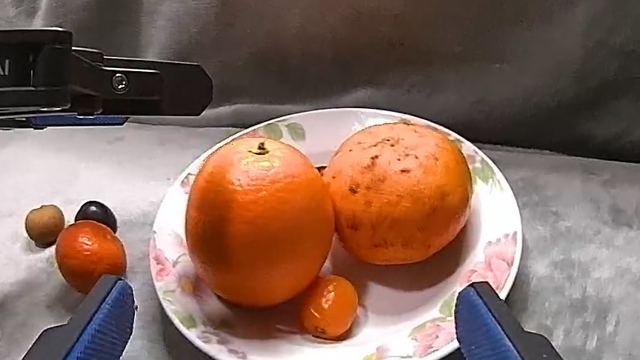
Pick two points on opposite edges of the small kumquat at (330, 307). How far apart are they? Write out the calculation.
Actual size ≈ 2.4 cm
Endpoints: (302, 302), (357, 313)
Size in the image = √((357 - 302)² + (313 - 302)²) = 56 px
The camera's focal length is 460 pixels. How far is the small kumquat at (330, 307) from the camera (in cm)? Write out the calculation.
Depth = focal length · actual size / size in the image = 460 · 2.4 / 56 = 19.7 cm
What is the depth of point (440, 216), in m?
0.18
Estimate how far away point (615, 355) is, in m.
0.15
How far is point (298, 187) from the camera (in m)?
0.17
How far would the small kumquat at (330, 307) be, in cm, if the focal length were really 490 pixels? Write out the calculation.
Depth = focal length · actual size / size in the image = 490 · 2.4 / 56 = 21.0 cm
